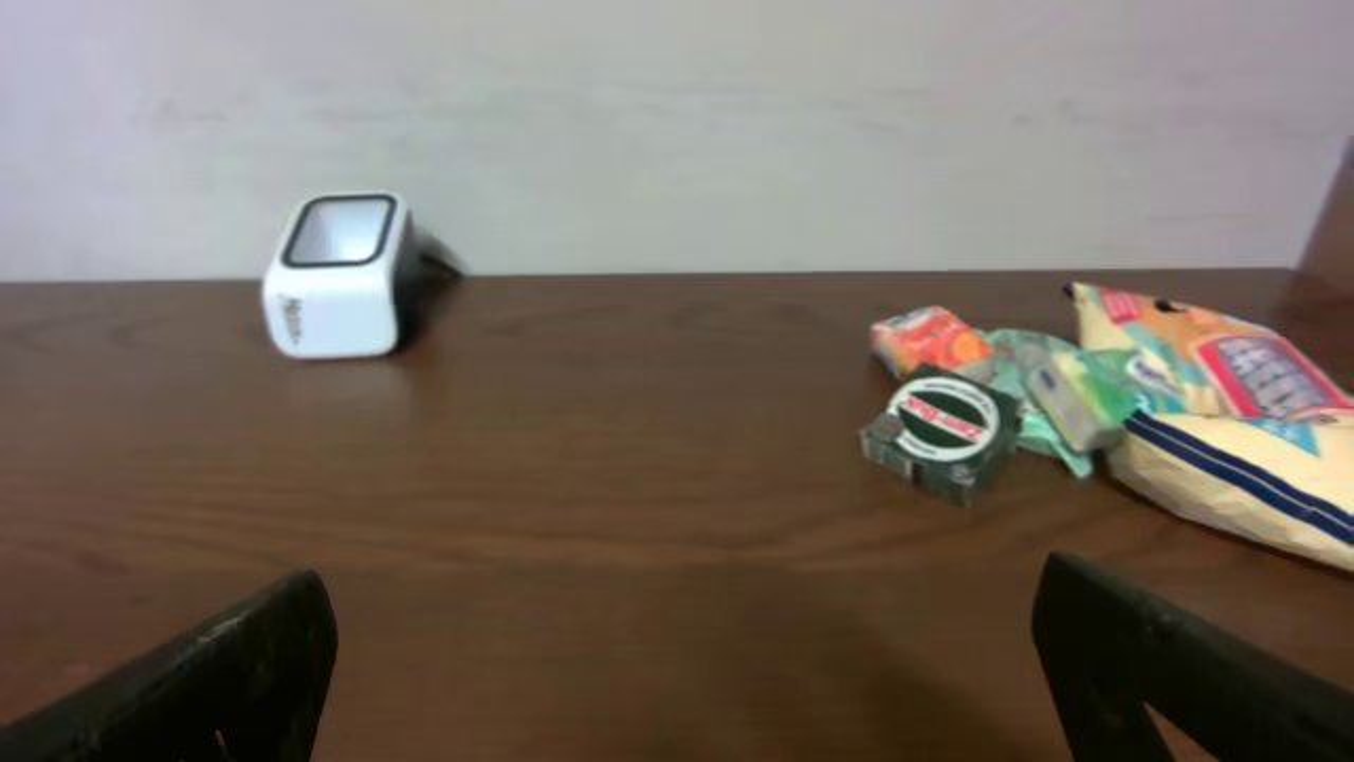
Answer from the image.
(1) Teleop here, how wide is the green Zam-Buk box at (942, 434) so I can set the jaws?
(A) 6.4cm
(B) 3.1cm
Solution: (A) 6.4cm
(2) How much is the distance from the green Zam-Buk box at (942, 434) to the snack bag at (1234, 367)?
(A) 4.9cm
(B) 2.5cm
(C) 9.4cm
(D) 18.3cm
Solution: (D) 18.3cm
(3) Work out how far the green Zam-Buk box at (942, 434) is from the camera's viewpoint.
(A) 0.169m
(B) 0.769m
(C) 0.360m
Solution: (C) 0.360m
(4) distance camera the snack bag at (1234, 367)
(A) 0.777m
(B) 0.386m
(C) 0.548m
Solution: (B) 0.386m
